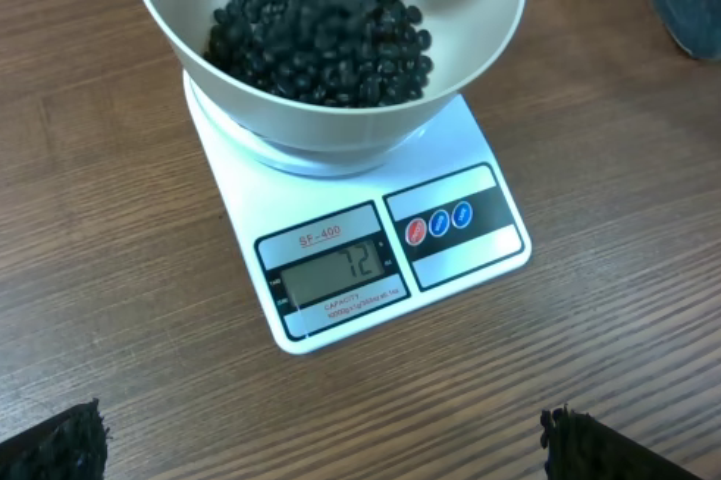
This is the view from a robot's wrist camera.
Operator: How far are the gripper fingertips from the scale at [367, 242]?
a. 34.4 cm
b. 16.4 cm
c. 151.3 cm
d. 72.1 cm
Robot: b.
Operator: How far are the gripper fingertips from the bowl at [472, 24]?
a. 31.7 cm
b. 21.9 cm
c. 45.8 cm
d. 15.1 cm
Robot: b.
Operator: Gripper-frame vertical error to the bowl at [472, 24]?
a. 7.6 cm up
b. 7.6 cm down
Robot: a.
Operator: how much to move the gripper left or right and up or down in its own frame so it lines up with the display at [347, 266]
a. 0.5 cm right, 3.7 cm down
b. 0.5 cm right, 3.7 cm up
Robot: a.
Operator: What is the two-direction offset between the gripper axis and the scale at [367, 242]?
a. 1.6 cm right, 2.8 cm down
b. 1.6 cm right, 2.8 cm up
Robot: a.
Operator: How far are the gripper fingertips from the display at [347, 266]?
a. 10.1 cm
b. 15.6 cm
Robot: b.
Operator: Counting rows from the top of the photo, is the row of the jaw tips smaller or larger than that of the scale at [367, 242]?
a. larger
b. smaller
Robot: a.
